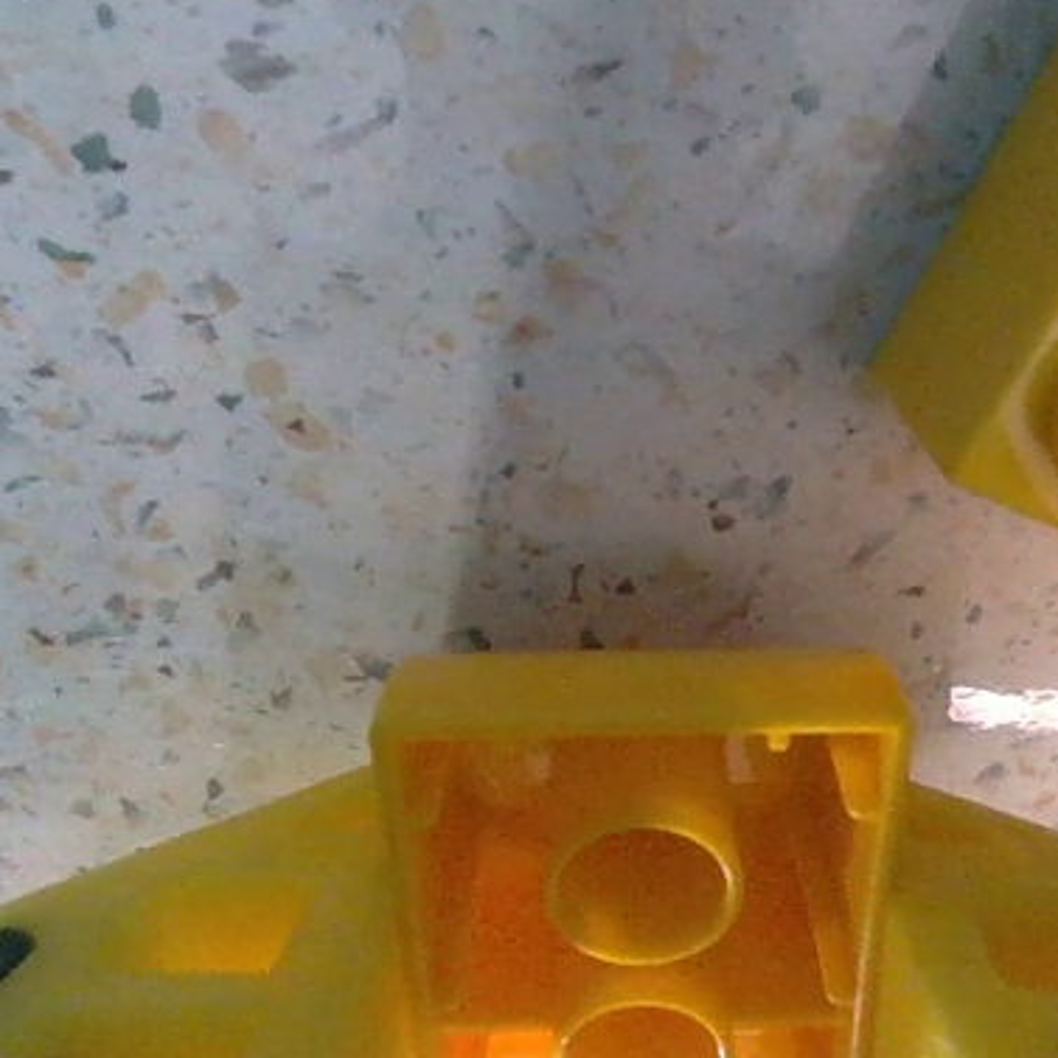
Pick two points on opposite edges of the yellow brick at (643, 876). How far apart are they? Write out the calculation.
Physical span ≈ 3.0 cm
Endpoints: (399, 876), (885, 876)
Apparent span = 885 - 399 = 486 px
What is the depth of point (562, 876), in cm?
7.3
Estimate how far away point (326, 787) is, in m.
0.084
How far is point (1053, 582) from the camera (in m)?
0.088
